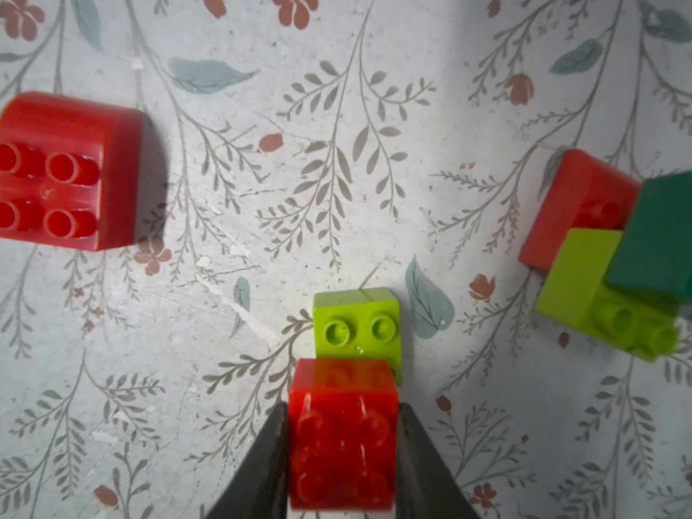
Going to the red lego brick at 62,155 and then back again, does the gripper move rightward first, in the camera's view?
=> no
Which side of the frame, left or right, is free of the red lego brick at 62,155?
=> right
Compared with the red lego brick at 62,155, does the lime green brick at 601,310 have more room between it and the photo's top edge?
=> yes
